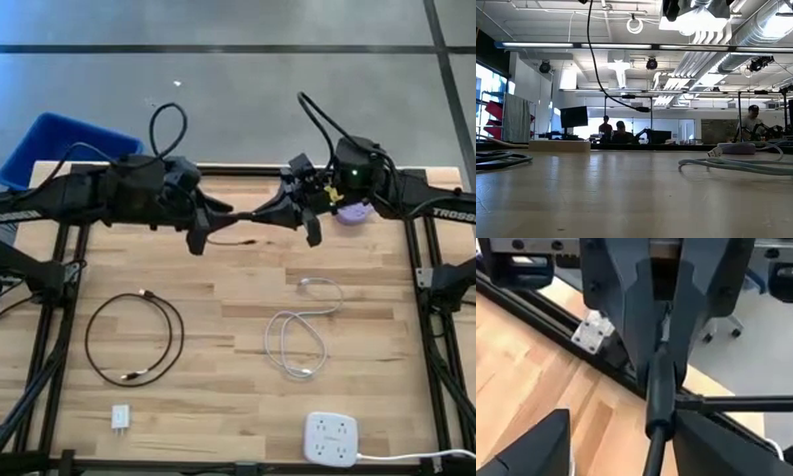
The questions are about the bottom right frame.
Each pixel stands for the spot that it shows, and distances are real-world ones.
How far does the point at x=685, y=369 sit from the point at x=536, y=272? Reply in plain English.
It comes to 11.6 centimetres.
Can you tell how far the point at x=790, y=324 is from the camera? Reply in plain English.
The depth is 354.0 centimetres.
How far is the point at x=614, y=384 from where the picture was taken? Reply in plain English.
It's 67.8 centimetres away.
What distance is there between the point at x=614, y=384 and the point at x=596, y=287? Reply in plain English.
I get 50.2 centimetres.
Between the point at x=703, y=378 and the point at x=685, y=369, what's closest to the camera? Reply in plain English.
The point at x=685, y=369, by the look of it.
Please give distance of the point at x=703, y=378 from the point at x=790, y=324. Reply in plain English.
The distance is about 300.3 centimetres.
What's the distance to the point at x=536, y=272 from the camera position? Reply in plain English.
Approximately 21.0 centimetres.
